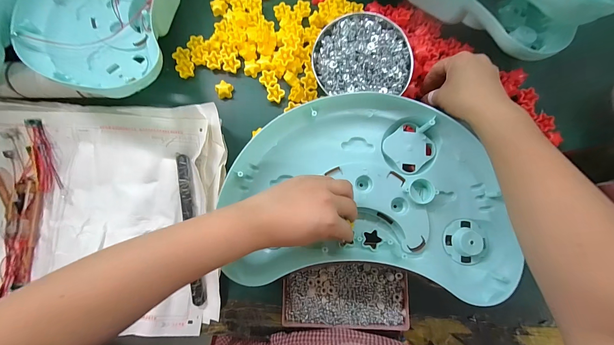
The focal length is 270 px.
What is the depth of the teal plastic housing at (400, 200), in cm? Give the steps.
Opposite edges: (218, 198), (511, 224)
Real span ≈ 35.9 cm
Span in the image = sqrt((511 - 218)^2 + (224 - 198)^2) = 294 px
Distance = focal length * real span / span in the image = 270 * 35.9 / 294 = 33.0 cm
